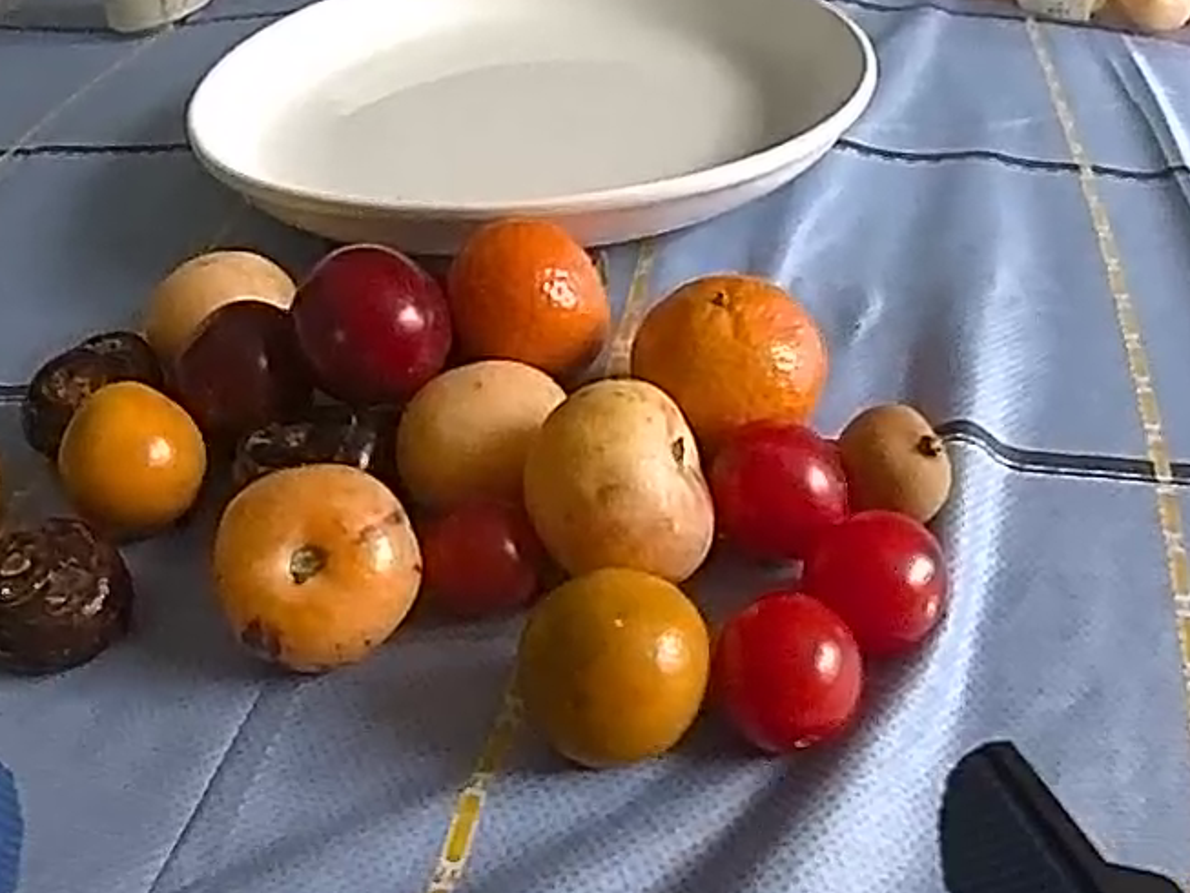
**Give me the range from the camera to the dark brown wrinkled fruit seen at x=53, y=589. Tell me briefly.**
The camera is 9.6 in from the dark brown wrinkled fruit seen at x=53, y=589.

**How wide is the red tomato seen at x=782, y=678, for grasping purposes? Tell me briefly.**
That'd be about 1.1 in.

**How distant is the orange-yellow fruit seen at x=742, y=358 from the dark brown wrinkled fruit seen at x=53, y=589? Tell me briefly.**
Looks like 6.6 in.

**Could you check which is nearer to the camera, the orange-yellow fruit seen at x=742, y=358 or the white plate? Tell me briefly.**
Looks like the orange-yellow fruit.

